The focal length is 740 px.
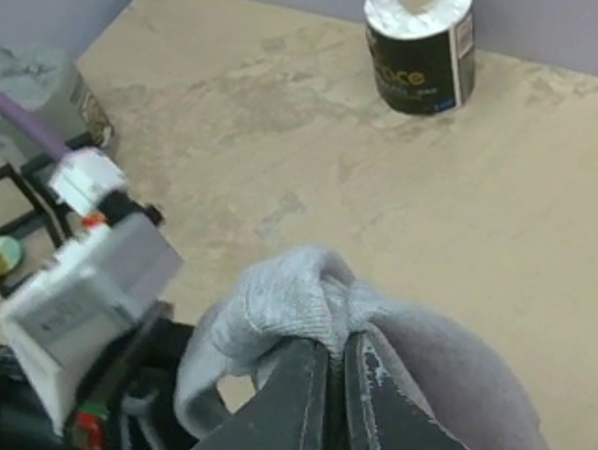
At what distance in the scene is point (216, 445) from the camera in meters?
0.088

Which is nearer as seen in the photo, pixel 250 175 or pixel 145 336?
pixel 145 336

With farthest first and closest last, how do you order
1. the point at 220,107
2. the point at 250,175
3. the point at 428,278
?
the point at 220,107
the point at 250,175
the point at 428,278

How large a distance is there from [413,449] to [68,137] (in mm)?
676

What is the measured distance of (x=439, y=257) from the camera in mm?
623

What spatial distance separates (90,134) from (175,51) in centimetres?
19.5

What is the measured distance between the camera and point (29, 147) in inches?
27.70

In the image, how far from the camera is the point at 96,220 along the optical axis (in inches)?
9.97

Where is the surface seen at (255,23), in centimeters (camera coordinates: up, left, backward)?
(23.0, 4.8, -85.9)

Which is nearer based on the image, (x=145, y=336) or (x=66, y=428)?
(x=66, y=428)

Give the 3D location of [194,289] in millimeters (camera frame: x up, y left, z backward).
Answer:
(-58, 92, -659)

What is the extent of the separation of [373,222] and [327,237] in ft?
0.144

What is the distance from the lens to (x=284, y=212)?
2.256 feet

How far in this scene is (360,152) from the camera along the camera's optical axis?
0.711m

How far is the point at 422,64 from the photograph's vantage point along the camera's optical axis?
665 mm

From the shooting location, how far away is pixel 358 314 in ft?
0.460

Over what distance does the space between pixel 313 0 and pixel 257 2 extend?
0.261 ft

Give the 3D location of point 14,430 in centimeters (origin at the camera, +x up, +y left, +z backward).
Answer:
(-7.9, 10.9, -28.6)

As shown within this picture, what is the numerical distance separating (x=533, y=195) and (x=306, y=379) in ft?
1.870

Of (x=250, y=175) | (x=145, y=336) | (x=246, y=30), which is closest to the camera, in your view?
(x=145, y=336)

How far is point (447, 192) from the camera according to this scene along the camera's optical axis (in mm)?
662

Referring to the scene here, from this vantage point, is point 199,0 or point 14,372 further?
point 199,0

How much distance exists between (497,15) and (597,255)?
267 millimetres
